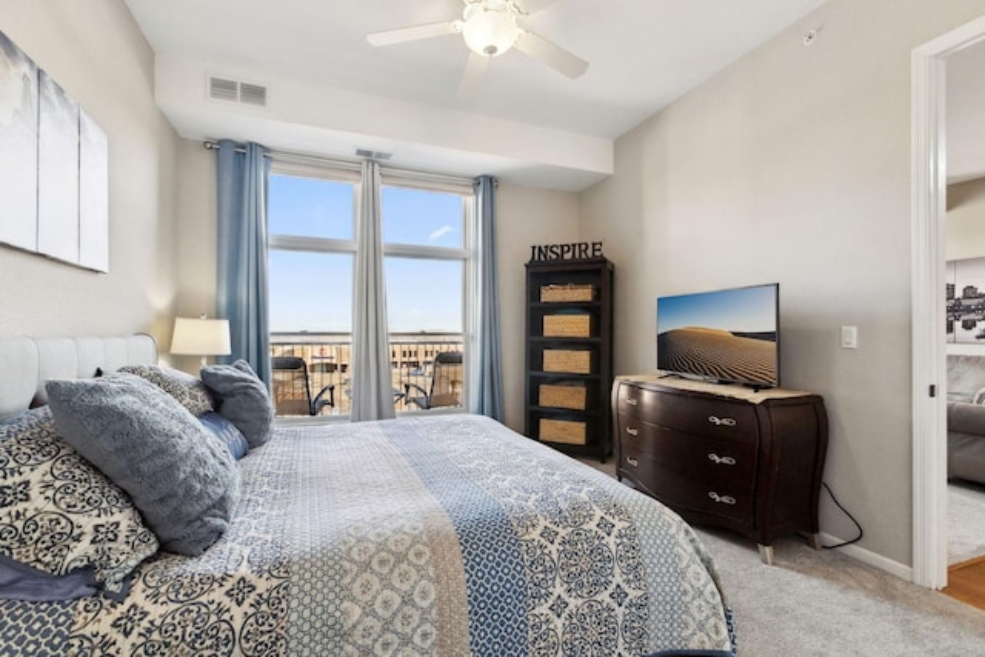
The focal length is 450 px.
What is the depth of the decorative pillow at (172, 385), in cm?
173.2
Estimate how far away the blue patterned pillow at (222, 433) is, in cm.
177.6
